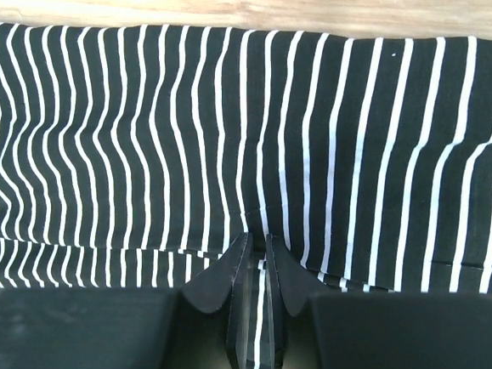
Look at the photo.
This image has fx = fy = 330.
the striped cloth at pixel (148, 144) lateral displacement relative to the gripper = 0.05 m to the left
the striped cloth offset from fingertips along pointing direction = 0.05 m
